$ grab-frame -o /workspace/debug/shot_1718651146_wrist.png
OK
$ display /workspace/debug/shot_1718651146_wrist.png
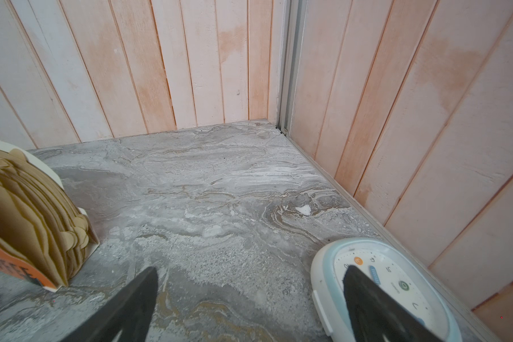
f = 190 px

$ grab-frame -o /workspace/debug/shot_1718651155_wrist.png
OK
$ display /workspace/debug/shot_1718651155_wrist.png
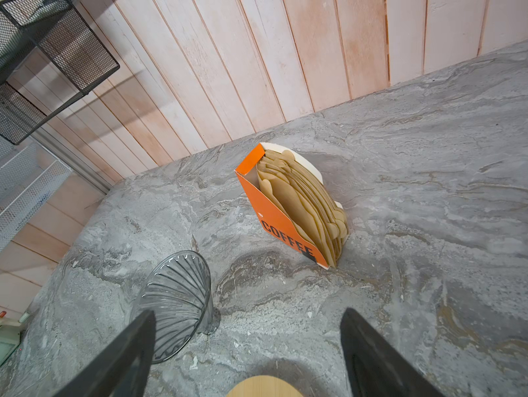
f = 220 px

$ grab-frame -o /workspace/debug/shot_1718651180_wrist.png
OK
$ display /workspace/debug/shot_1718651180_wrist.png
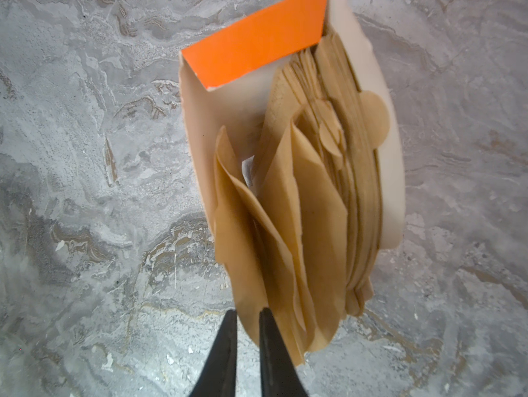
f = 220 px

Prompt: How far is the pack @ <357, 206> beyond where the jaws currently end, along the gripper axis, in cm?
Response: 1.5cm

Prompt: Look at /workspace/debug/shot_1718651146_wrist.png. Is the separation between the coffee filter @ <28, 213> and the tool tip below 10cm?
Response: no

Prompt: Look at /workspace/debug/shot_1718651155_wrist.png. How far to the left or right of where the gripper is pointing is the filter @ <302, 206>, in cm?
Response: 6.6cm to the right

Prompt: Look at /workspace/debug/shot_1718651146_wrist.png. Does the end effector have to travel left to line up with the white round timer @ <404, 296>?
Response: no

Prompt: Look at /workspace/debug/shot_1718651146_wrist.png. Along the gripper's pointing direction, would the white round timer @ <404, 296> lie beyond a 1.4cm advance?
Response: yes

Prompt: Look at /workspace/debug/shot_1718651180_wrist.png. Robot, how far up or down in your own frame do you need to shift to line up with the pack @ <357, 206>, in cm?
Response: 4.4cm up

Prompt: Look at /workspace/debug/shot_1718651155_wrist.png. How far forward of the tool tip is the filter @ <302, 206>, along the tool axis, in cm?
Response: 15.8cm

